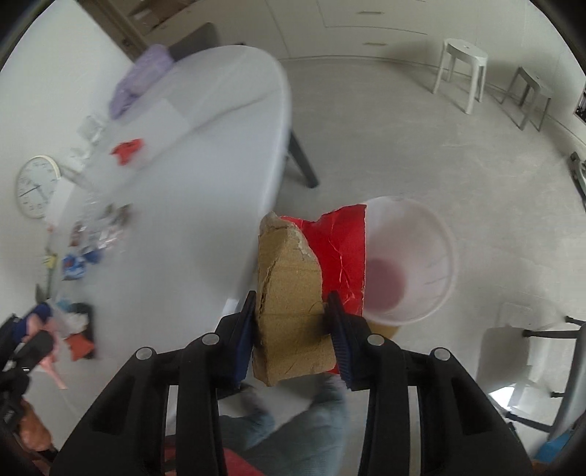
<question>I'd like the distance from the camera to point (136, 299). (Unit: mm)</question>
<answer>About 248mm from the camera.</answer>
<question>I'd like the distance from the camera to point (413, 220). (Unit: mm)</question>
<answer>About 445mm from the camera.</answer>
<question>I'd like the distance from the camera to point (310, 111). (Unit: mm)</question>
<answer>About 1294mm from the camera.</answer>
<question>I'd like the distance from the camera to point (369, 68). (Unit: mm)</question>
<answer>About 1314mm from the camera.</answer>
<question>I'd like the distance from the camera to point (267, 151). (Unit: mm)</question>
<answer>About 253mm from the camera.</answer>
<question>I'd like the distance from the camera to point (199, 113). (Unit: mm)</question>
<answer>About 341mm from the camera.</answer>
